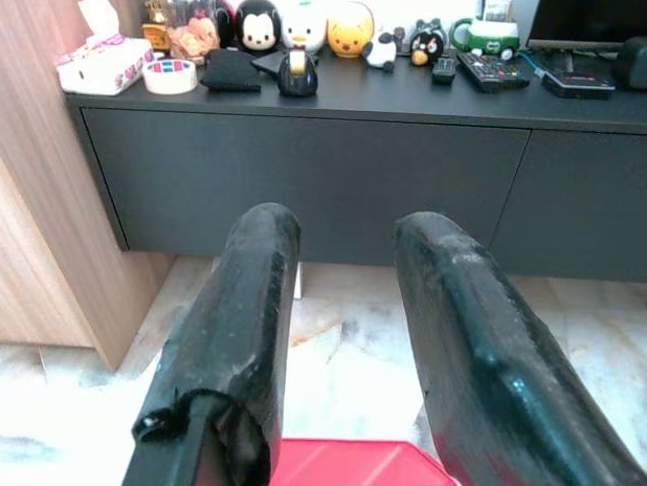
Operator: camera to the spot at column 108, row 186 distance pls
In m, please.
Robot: ~0.809 m
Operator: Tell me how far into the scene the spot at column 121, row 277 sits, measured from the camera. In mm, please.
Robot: ~918 mm
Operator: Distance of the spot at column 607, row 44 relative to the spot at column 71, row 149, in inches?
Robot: ~41.4 in
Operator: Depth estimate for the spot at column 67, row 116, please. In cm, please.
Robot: ~71.8 cm
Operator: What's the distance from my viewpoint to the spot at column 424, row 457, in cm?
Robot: ~38.1 cm
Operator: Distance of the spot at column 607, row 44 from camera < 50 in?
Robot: yes
